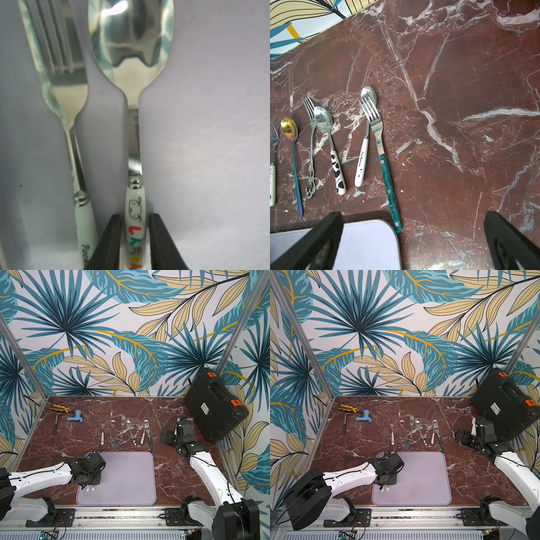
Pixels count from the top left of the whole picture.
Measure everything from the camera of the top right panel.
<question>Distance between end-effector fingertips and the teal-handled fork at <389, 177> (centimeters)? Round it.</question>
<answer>16 cm.</answer>
